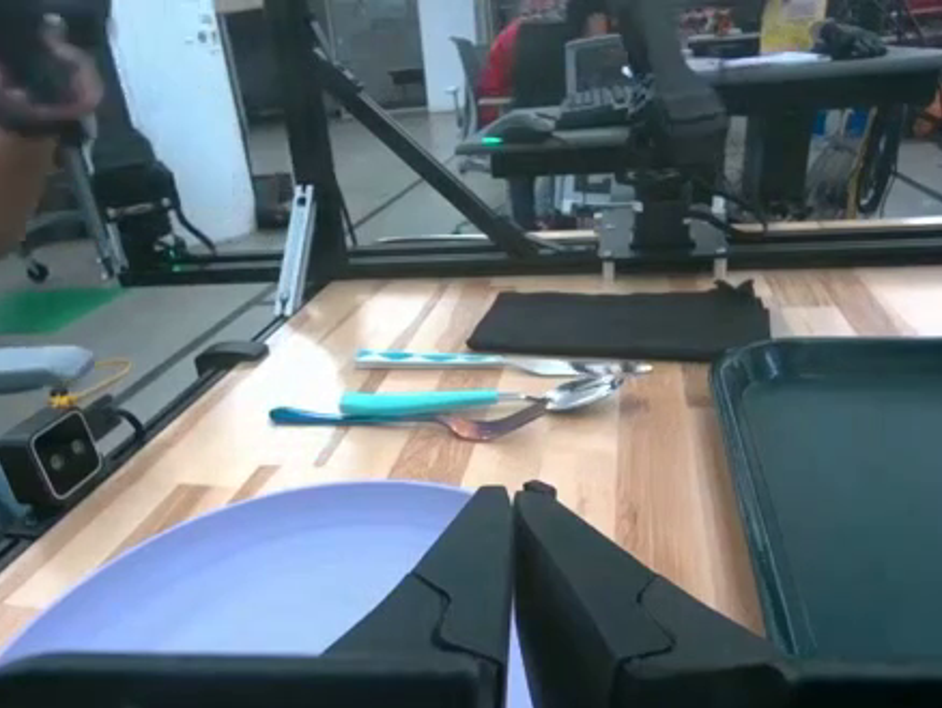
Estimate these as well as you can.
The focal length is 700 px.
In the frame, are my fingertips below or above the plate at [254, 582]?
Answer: above
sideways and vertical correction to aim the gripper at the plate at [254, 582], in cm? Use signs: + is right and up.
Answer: (-10.0, -14.6)
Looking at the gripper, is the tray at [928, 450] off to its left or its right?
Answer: right
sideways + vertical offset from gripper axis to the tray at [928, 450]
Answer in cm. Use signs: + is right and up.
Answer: (26.2, -11.2)
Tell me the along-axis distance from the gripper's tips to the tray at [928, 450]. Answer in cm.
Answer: 25.8
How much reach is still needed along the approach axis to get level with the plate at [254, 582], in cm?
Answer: 18.4
